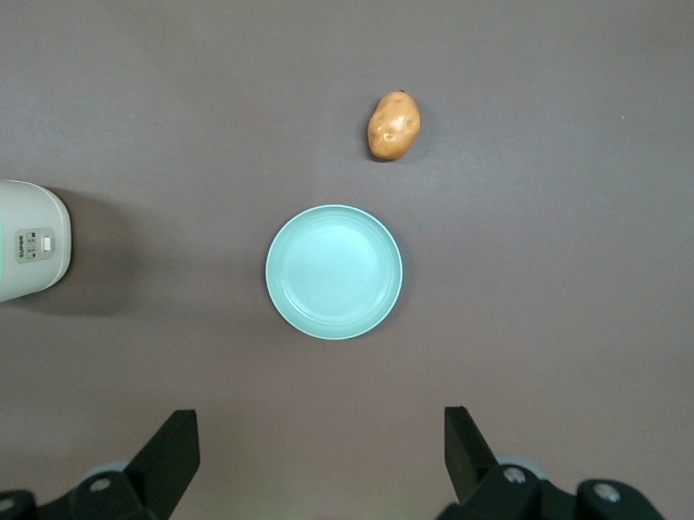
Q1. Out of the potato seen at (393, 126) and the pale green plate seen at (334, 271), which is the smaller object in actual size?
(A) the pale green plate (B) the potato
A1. (B) the potato

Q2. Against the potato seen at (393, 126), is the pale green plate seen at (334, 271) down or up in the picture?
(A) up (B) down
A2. (B) down

